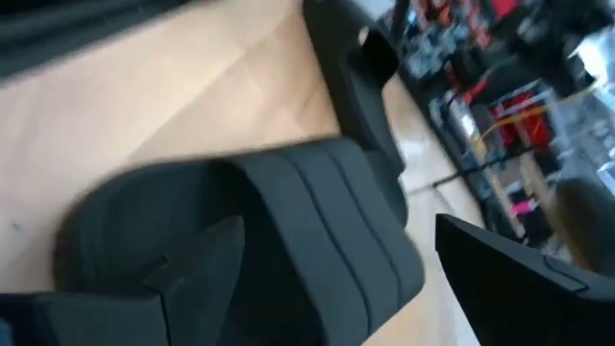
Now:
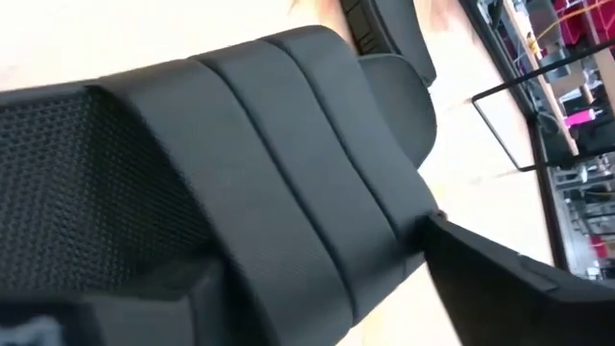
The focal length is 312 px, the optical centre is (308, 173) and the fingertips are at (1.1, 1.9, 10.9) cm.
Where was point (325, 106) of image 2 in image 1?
[349, 185]
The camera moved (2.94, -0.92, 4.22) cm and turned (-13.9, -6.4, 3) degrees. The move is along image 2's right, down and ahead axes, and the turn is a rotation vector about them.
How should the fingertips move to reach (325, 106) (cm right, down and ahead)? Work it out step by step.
In image 1: (349, 185)
Lens distortion: small
Corrected for the turn = (349, 185) rotated by (13.9, 6.4, -3) degrees = (385, 105)
Disparity in x = 385 − 325 = 60 px
Pixels from centre = 385 − 308 = 77 px
Depth = (focal length × move right − pixels from centre × move ahead) / disparity = (312 × 2.94 − 77 × 4.22) / 60 = (917.28 − 324.94) / 60 = 592.34 / 60 = 9.9 cm
Right of the camera = (x − centre x) × depth / focal length = (325 − 308) × 9.9 / 312 = 0.5 cm
Down from the camera = (y − centre y) × depth / focal length = (106 − 173) × 9.9 / 312 = -2.1 cm
Offset = (right, down, depth) − fingertips = (0.5, -2.1, 9.9) − (1.1, 1.9, 10.9) = (-0.6, -4.0, -1.0) cm
Between the fingers? no
